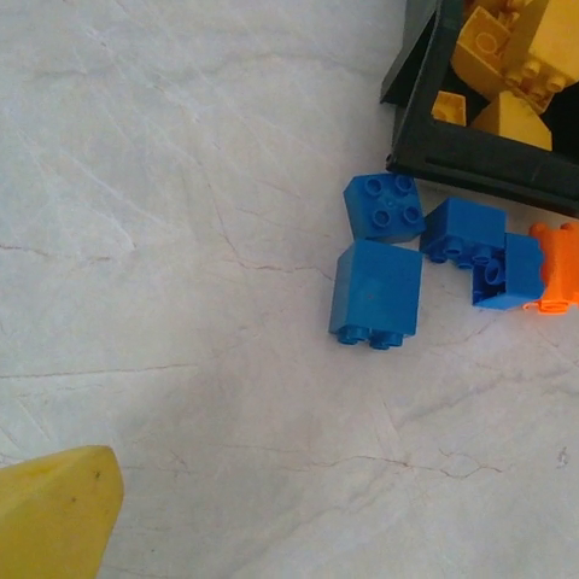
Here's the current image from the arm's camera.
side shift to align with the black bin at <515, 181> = right by 0.080 m
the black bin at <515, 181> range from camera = 0.234 m
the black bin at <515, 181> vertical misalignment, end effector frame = up by 0.019 m
